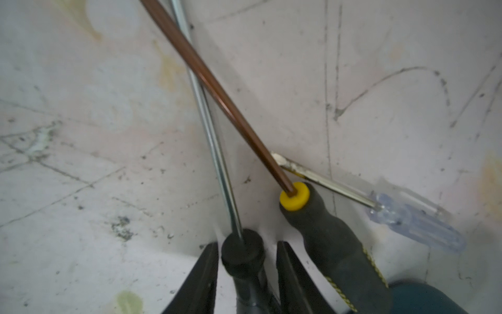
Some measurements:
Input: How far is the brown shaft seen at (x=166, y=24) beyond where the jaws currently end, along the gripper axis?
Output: 0.7 centimetres.
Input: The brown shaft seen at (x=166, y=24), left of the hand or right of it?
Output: Left.
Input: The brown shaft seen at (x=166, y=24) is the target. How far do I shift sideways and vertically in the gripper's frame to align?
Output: Left 2.7 centimetres and up 9.7 centimetres.
